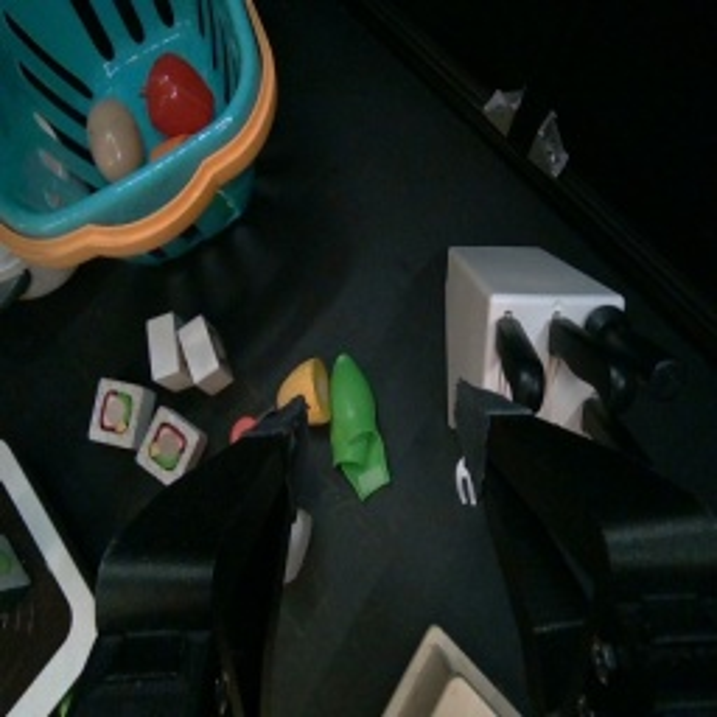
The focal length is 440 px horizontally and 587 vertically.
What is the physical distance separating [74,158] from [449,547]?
38.5 centimetres

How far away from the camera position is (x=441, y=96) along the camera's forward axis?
16.09 inches

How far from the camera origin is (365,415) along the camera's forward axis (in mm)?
341

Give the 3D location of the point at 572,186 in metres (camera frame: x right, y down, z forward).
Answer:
(0.182, -0.116, 0.371)

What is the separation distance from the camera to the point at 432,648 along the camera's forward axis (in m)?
0.318

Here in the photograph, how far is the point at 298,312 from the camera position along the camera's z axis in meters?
0.378

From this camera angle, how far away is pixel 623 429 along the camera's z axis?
8.64 inches

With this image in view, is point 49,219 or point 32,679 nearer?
point 49,219

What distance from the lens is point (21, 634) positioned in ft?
1.034

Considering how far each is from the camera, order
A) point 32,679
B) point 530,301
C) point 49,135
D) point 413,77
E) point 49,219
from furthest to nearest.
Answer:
point 413,77, point 49,135, point 32,679, point 49,219, point 530,301

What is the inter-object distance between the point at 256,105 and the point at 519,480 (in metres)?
0.248

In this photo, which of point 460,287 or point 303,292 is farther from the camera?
point 303,292

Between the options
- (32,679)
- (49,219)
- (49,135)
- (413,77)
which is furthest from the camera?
(413,77)

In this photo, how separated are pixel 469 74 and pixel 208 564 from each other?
1.350ft

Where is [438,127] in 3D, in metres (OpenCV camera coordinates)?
(0.073, -0.167, 0.405)

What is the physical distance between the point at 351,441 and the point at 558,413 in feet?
0.500

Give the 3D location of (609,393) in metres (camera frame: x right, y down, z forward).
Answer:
(0.104, 0.008, 0.182)

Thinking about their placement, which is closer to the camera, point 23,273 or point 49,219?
point 49,219

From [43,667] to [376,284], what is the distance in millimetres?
327

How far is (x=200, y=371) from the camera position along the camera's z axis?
333 mm

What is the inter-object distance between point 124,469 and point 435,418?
256 millimetres

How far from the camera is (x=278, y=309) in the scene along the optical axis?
14.94 inches

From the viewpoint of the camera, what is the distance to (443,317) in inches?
14.65
